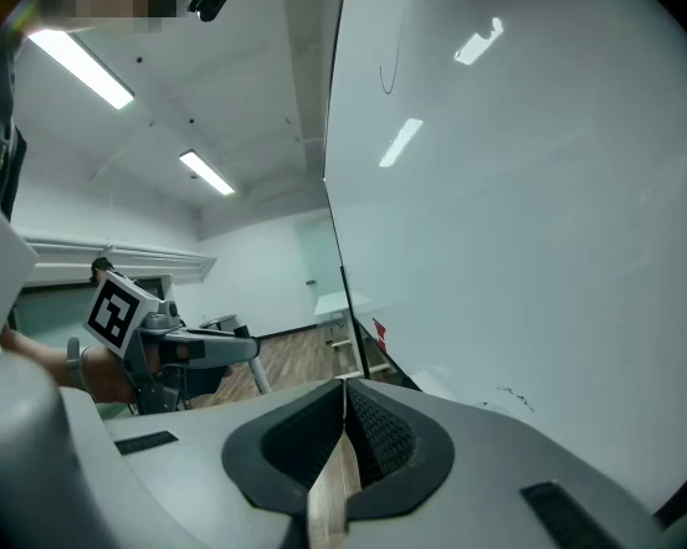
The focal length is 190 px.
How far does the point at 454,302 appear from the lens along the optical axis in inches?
7.99

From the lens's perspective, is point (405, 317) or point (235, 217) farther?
point (235, 217)

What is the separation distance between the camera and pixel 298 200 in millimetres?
3583

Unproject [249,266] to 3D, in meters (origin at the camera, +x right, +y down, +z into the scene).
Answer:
(-1.913, -0.175, 3.599)

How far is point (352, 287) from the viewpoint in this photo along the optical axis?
0.956m

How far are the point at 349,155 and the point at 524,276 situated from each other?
1.731ft

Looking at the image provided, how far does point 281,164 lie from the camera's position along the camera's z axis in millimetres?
3106

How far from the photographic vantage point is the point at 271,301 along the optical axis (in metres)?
3.657

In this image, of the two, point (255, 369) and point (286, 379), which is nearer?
point (255, 369)

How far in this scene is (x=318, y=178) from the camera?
3576 mm

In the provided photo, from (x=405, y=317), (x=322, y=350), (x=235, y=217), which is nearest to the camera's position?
(x=405, y=317)

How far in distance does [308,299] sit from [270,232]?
154.8 centimetres

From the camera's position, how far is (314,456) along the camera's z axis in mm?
64

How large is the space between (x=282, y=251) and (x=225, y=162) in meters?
1.894

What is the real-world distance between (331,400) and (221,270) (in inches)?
169.79

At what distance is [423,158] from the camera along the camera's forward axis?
0.198 m

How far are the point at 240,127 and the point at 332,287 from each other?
3041 millimetres

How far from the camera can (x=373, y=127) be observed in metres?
0.300

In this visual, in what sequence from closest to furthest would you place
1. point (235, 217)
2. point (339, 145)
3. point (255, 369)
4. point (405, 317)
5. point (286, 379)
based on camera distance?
point (255, 369)
point (405, 317)
point (339, 145)
point (286, 379)
point (235, 217)

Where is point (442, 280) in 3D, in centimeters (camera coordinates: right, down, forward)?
(12.6, 0.6, 21.9)

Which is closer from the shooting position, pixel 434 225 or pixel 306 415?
pixel 306 415

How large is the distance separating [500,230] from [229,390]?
9.750 ft

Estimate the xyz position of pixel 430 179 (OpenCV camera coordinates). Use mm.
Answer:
(102, -114, 198)
